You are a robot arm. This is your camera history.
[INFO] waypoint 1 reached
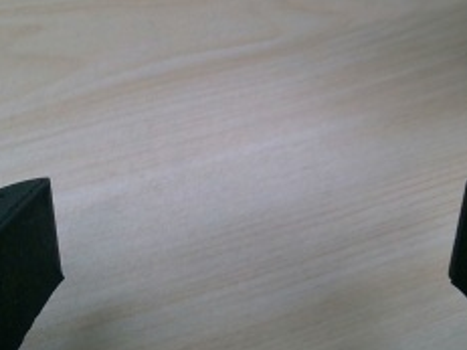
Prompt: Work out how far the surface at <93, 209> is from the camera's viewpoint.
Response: About 16.9 centimetres.

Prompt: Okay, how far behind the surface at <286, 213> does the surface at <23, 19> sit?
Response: About 3.6 centimetres.

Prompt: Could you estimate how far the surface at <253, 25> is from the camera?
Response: About 23.3 centimetres.

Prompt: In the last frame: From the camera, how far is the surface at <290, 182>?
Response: About 18.6 centimetres.

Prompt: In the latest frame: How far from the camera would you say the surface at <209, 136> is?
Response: About 19.2 centimetres.

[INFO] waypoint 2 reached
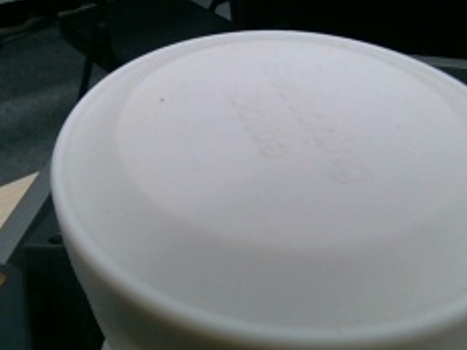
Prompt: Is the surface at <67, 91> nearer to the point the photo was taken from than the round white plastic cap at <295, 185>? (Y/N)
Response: N.

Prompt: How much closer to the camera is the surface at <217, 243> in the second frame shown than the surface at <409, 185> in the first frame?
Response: 13.0 centimetres.

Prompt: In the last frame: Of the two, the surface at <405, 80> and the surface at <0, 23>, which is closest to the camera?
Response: The surface at <405, 80>.

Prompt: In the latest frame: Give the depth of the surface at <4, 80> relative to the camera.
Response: About 218.2 centimetres.

